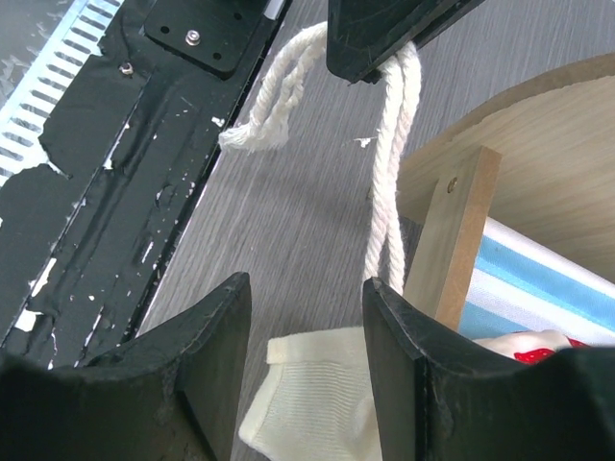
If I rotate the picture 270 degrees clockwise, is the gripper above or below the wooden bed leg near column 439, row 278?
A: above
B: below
B
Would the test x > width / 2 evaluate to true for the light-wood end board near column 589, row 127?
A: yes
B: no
A
